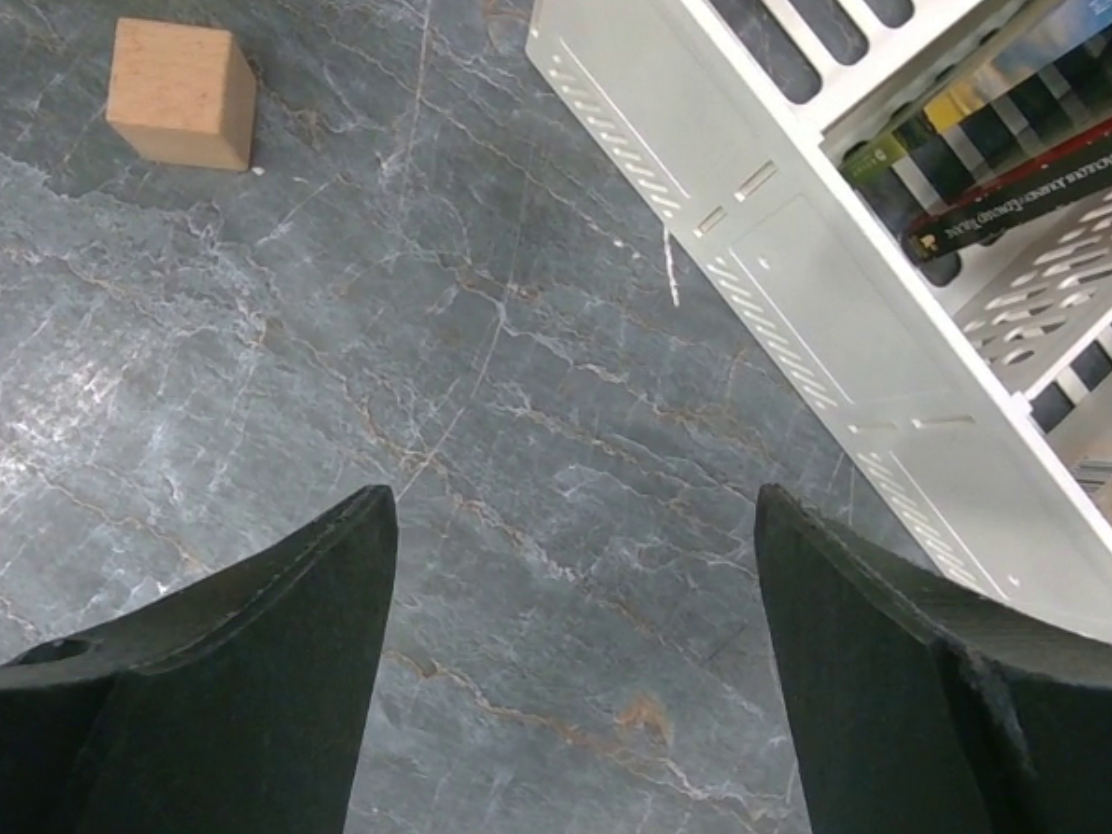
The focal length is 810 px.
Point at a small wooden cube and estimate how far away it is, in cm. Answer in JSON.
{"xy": [183, 86], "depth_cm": 21.7}
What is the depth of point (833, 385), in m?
0.248
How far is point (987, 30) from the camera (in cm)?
25.3
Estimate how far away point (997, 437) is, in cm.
19.6
